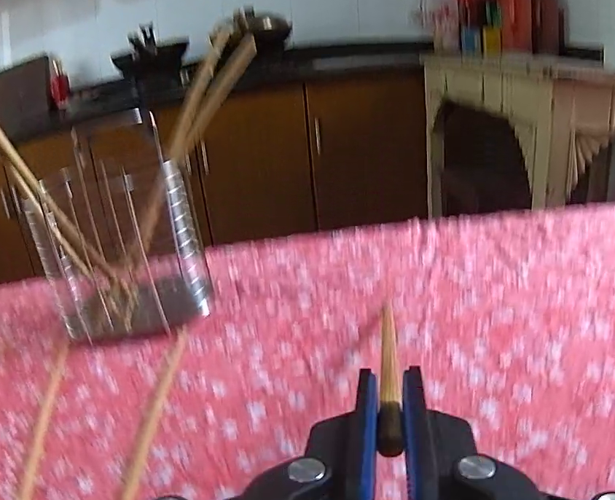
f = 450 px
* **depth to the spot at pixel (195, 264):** 36.5 cm
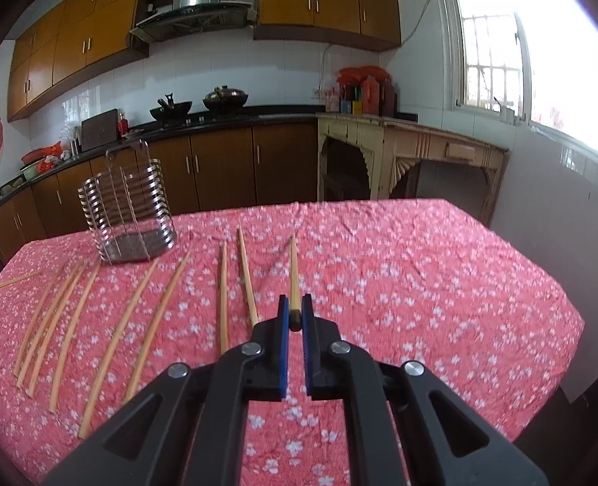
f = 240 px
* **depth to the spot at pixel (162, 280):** 27.0 cm
